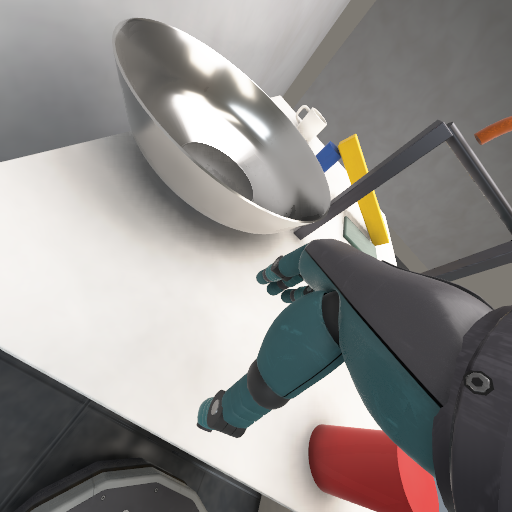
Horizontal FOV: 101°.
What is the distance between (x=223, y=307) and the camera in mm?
260

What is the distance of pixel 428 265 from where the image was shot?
4901mm

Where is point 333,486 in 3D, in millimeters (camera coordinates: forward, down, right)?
(212, 234, 79)

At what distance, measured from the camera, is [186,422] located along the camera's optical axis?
0.184m

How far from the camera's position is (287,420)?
242 mm

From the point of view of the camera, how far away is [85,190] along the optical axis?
0.225 m

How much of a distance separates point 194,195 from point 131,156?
13.7cm

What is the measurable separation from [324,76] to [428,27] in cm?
137.3

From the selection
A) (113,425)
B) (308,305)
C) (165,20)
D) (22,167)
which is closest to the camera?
(308,305)

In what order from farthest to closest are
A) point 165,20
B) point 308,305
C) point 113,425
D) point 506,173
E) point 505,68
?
point 506,173 → point 505,68 → point 113,425 → point 165,20 → point 308,305

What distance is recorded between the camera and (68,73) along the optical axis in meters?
0.362

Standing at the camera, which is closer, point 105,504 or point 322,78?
point 105,504

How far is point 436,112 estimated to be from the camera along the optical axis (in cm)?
331.2

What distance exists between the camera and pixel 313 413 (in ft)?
0.878

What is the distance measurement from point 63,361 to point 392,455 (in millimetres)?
283

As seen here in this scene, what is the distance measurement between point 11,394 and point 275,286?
35.93 inches

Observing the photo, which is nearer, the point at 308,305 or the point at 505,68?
the point at 308,305

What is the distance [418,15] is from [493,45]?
105.7 centimetres

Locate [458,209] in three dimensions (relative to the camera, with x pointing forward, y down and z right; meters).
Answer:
(4.016, -0.897, 3.905)

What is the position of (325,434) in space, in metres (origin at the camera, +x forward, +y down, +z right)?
(0.240, 0.206, 0.080)

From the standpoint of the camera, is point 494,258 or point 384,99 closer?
point 494,258

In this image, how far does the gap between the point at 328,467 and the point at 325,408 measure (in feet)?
0.230

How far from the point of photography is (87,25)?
335 millimetres
